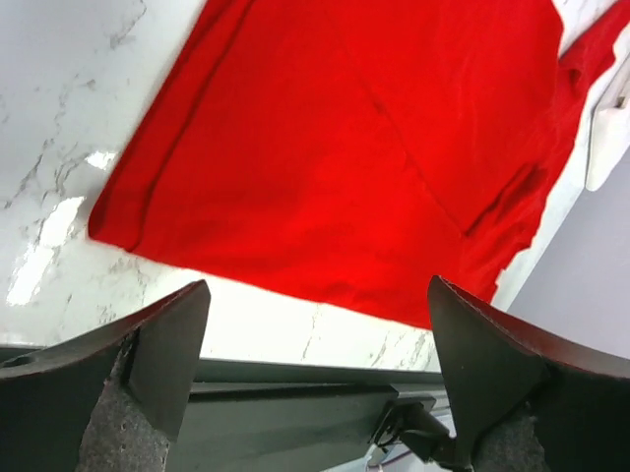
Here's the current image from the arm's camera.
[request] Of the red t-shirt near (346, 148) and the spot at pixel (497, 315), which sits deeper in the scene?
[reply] The red t-shirt near (346, 148).
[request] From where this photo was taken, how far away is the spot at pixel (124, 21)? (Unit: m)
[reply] Roughly 0.148m.
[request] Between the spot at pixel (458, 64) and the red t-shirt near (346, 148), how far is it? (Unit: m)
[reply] Roughly 0.128m.
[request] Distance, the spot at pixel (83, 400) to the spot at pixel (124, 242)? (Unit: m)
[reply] Roughly 0.130m.
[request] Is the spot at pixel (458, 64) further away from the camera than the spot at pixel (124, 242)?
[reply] Yes.
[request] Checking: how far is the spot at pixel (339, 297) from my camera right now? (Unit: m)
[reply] Roughly 0.334m.
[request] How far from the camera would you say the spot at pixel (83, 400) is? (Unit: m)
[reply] Roughly 0.069m.
